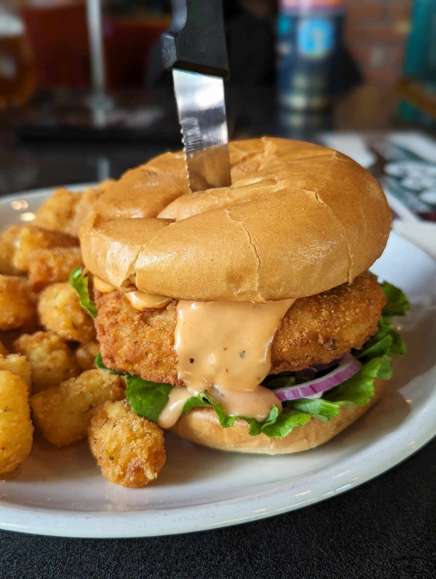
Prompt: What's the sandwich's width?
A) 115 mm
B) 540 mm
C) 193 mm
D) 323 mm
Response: A

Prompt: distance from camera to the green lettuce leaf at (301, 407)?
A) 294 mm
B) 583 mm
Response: A

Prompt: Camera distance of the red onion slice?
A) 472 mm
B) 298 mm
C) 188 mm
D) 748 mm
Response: B

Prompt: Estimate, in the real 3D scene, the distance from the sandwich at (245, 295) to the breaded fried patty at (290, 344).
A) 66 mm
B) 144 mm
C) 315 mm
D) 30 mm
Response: D

